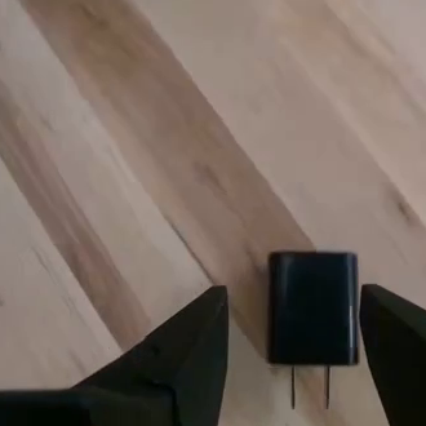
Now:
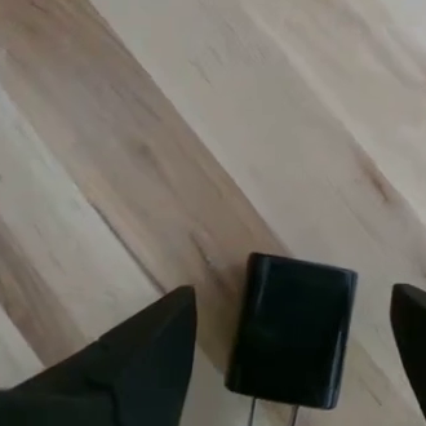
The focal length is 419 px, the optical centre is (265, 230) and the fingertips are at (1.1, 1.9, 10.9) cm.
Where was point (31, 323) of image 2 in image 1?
[110, 311]
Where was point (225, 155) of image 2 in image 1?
[273, 176]
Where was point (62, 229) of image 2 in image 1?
[138, 232]
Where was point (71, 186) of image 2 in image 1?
[147, 197]
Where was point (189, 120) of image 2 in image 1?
[244, 147]
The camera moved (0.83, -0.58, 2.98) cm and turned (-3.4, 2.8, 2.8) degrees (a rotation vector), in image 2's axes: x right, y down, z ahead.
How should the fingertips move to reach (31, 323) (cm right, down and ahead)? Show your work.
Same point in image 1: (110, 311)
Lens distortion: small
Without the rotation = (110, 311) rotated by (3.4, -2.8, -2.8) degrees = (92, 295)
Disparity in x = 92 − 31 = 61 px
Pixels from centre = 92 − 265 = -173 px
Depth = (focal length × move right − pixels from centre × move ahead) / disparity = (419 × 0.83 − (-173) × 2.98) / 61 = (347.77 − (-515.54)) / 61 = 863.31 / 61 = 14.2 cm
Right of the camera = (x − centre x) × depth / focal length = (31 − 265) × 14.2 / 419 = -7.9 cm
Down from the camera = (y − centre y) × depth / focal length = (323 − 230) × 14.2 / 419 = 3.2 cm
Offset = (right, down, depth) − fingertips = (-7.9, 3.2, 14.2) − (1.1, 1.9, 10.9) = (-9.0, 1.3, 3.3) cm
Would closing now pinch that exact spot? no
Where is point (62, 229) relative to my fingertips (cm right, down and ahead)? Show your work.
Same point in image 1: (138, 232)
Lens distortion: small
Without the rotation = (138, 232) rotated by (3.4, -2.8, -2.8) degrees = (115, 214)
Disparity in x = 115 − 62 = 53 px
Pixels from centre = 115 − 265 = -150 px
Depth = (focal length × move right − pixels from centre × move ahead) / disparity = (419 × 0.83 − (-150) × 2.98) / 53 = (347.77 − (-447)) / 53 = 794.77 / 53 = 15.0 cm
Right of the camera = (x − centre x) × depth / focal length = (62 − 265) × 15.0 / 419 = -7.3 cm
Down from the camera = (y − centre y) × depth / focal length = (229 − 230) × 15.0 / 419 = 0.0 cm
Offset = (right, down, depth) − fingertips = (-7.3, 0.0, 15.0) − (1.1, 1.9, 10.9) = (-8.4, -1.9, 4.1) cm
Would closing now pinch that exact spot? no
